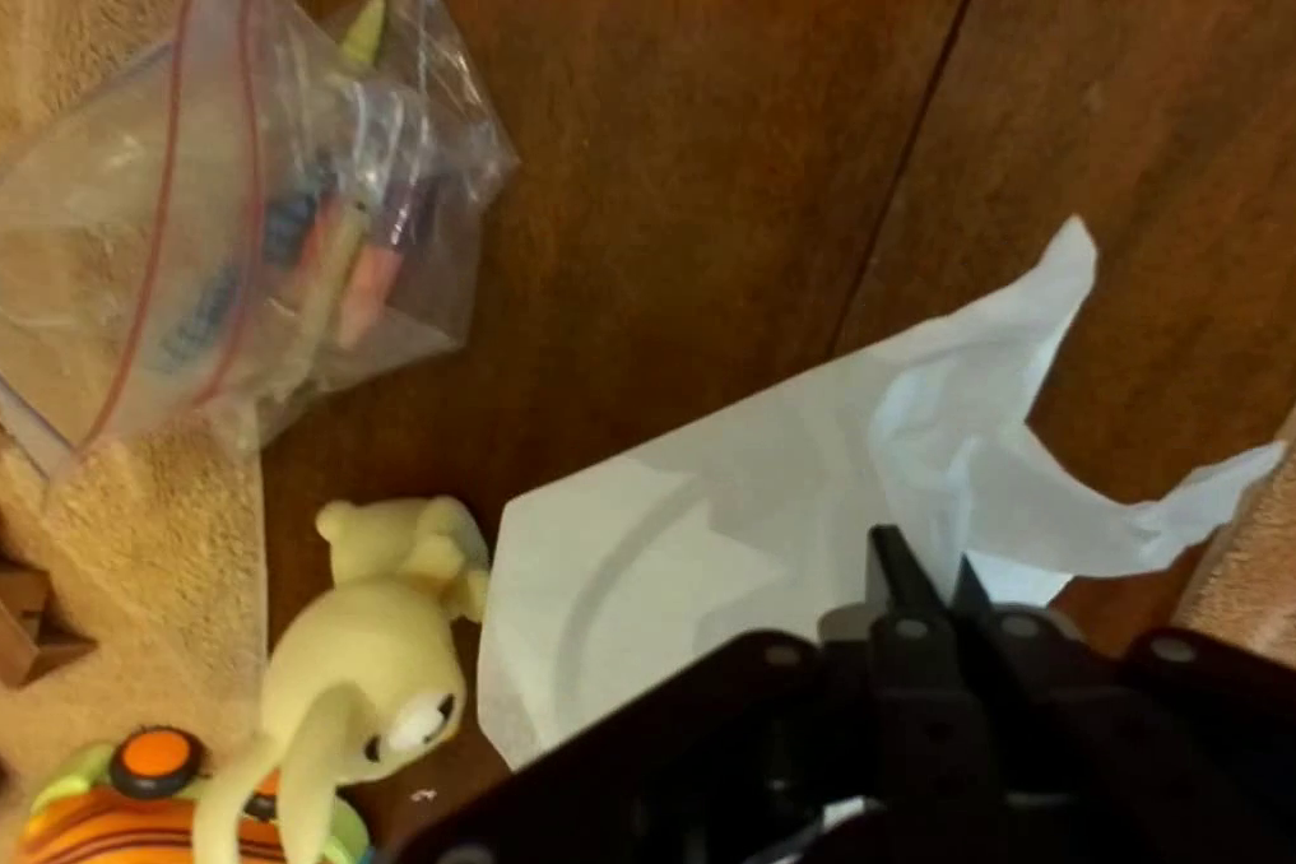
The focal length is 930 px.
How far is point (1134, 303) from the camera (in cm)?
27.6
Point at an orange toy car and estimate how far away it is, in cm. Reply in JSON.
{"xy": [106, 855], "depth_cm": 33.9}
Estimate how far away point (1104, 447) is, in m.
0.300
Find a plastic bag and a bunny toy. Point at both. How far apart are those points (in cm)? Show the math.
Plastic bag: pixel (213, 246), depth ≈ 19.3 cm
Bunny toy: pixel (366, 679), depth ≈ 24.6 cm
Difference in the image plane ≈ 10.2 cm
Depth difference = 24.6 − 19.3 = 5.3 cm
Distance = √(difference in the image plane² + depth difference²) = √(10.2² + 5.3²) = 11.5 cm
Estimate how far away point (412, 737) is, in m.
0.252
